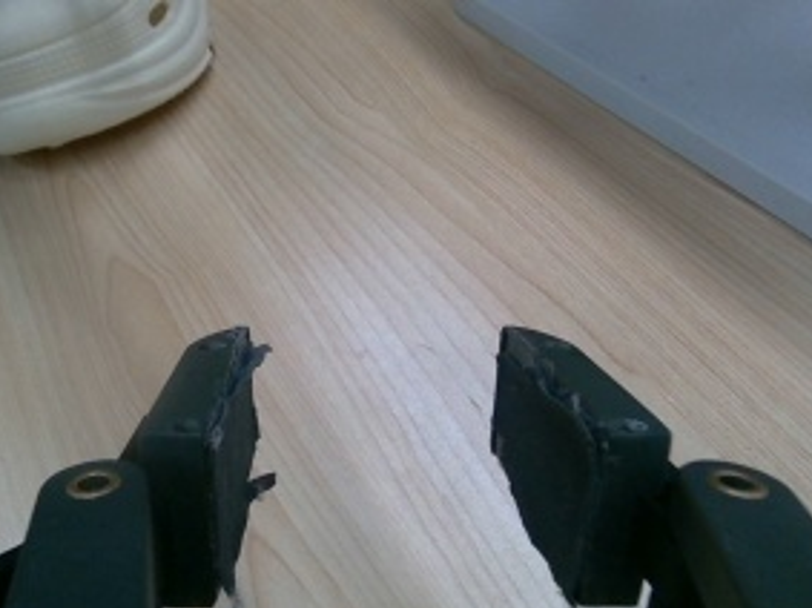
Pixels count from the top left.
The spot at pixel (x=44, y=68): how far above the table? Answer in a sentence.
Measured up from the table, the spot at pixel (x=44, y=68) is at 3.8 cm.
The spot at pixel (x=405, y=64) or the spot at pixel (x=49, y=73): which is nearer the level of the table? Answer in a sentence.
The one that's lower is the spot at pixel (x=405, y=64).
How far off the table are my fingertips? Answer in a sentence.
The tool tip's height over the table is 8.5 cm.
